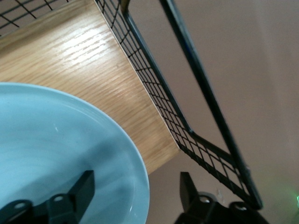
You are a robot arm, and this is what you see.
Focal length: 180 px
| the plate at (56, 140) observed depth | 13.1cm |
| TCP lateral offset to the plate at (56, 140) | 5.8cm left |
